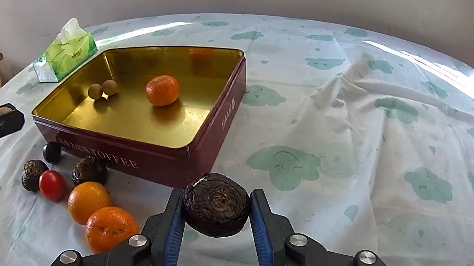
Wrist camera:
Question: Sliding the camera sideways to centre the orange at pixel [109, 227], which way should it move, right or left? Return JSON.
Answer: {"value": "left"}

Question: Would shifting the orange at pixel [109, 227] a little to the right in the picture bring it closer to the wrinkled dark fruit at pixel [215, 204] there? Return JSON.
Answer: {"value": "yes"}

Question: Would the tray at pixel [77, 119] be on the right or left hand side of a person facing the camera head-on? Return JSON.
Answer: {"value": "right"}

